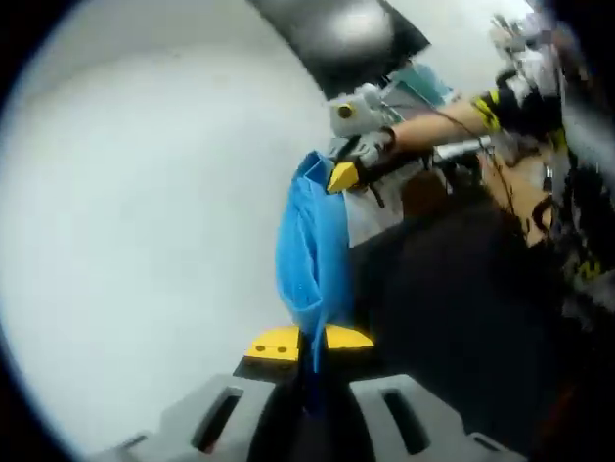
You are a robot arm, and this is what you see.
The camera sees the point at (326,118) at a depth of 176.7 cm.
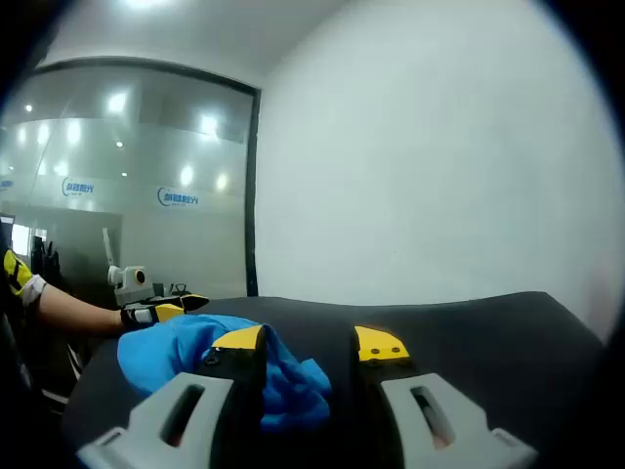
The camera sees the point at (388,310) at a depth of 48.4 cm.
